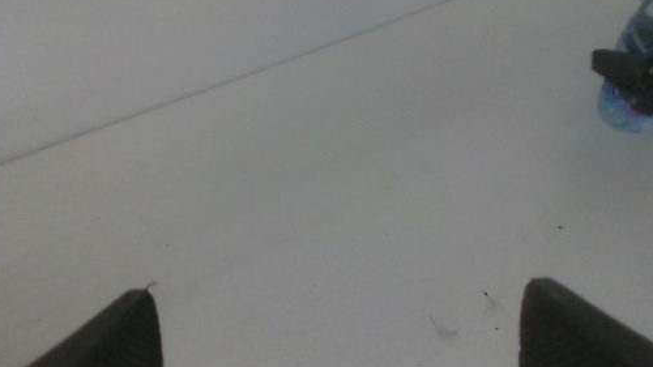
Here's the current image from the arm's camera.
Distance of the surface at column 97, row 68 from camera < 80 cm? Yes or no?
Yes

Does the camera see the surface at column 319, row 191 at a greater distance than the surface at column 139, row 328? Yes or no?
Yes

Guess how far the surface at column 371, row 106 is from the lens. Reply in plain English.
The camera's distance to the surface at column 371, row 106 comes out to 67.0 cm.

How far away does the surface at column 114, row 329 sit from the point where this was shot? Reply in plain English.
The camera is separated from the surface at column 114, row 329 by 9.7 cm.

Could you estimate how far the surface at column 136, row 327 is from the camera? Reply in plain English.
The distance between the lens and the surface at column 136, row 327 is 10.5 cm.

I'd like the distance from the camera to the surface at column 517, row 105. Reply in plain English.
The depth of the surface at column 517, row 105 is 66.2 cm.

